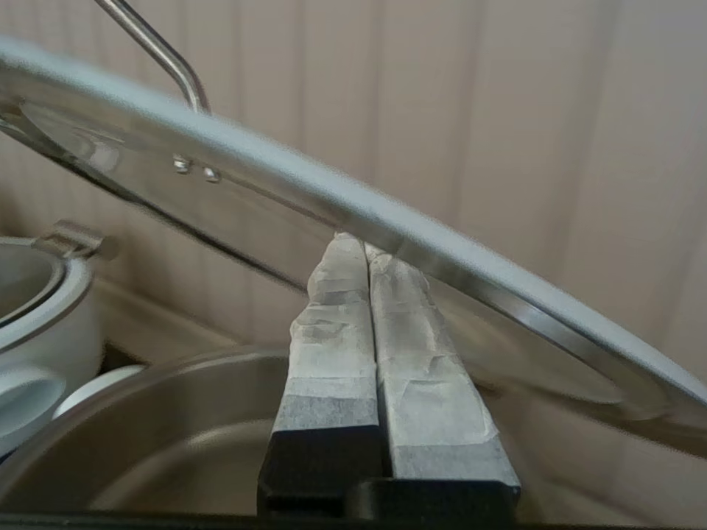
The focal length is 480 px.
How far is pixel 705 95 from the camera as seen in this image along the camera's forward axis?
0.275m

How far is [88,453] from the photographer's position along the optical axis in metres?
0.302

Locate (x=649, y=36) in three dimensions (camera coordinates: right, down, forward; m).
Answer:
(0.170, -0.132, 0.280)

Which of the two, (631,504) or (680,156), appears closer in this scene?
(680,156)

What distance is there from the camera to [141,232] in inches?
24.55

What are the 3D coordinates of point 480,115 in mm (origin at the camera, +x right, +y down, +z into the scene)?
(90, -106, 341)

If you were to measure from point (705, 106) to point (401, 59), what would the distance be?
0.193 m

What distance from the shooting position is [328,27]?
1.240 feet

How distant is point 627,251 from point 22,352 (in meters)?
0.486

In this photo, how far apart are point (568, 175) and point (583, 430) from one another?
19.4 centimetres

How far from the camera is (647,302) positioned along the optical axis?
1.056ft

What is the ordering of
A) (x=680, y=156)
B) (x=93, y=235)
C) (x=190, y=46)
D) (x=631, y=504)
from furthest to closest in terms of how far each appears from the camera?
(x=93, y=235), (x=190, y=46), (x=631, y=504), (x=680, y=156)

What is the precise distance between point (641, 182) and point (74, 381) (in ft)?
1.676

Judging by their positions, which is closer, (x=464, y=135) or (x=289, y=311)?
(x=464, y=135)

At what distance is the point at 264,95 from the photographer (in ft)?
1.422

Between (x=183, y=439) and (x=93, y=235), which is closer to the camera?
(x=183, y=439)

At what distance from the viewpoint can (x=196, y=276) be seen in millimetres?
594

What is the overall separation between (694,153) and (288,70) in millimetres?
303

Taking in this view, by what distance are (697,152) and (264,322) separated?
0.426m

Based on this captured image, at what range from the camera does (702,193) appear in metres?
0.290

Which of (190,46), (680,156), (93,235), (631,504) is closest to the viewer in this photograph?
(680,156)

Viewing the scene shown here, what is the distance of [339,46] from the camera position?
1.241ft

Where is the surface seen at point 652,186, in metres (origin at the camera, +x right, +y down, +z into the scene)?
(0.184, -0.049, 0.302)
